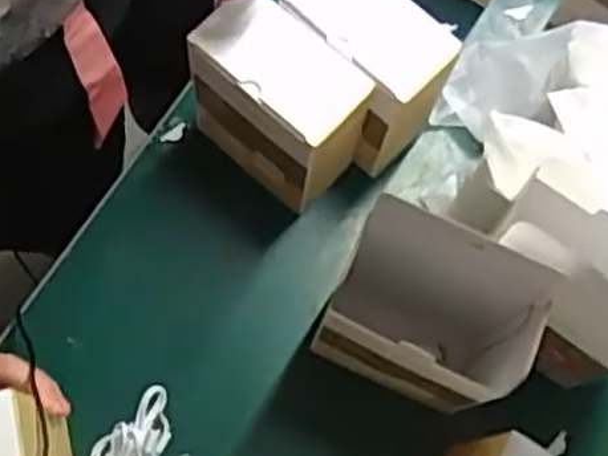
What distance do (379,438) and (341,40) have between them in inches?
12.11

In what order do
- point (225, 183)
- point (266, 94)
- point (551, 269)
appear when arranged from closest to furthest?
point (551, 269) → point (266, 94) → point (225, 183)

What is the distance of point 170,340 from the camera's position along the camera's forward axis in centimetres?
71.4

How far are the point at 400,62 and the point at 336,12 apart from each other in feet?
0.191

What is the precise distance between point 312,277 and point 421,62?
21.1 cm

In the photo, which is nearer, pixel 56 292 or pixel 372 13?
pixel 372 13

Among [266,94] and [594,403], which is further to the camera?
[594,403]

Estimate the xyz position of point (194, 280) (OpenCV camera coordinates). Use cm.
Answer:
(-8.9, 4.3, 73.4)

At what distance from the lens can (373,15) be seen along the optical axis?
620 mm

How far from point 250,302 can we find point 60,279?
0.153 metres

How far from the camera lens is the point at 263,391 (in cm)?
70.3

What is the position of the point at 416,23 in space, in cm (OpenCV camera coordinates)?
(7.8, -14.2, 61.5)

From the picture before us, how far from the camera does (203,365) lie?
2.325 feet

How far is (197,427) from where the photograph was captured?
687 millimetres

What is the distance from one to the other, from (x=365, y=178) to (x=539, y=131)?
0.512 feet

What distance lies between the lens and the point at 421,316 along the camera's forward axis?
721 millimetres

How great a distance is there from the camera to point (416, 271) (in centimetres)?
67.1

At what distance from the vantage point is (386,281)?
2.301 feet

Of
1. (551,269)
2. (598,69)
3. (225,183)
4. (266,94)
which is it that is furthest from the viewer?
(225,183)

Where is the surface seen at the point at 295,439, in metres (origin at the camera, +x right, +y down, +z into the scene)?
(-0.007, 0.161, 0.698)

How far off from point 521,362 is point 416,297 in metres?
0.167

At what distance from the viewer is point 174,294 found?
72.9cm

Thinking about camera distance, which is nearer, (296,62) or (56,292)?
(296,62)
